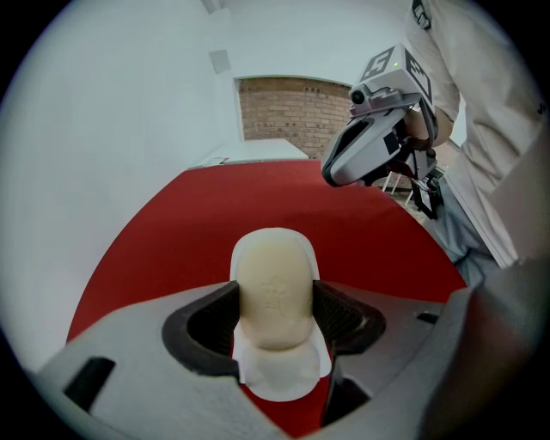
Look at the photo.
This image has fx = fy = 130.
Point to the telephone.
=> Not in the image.
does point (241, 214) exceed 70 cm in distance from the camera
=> No.
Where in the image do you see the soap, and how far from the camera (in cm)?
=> (273, 292), 7.7 cm
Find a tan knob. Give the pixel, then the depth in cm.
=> Not in view.
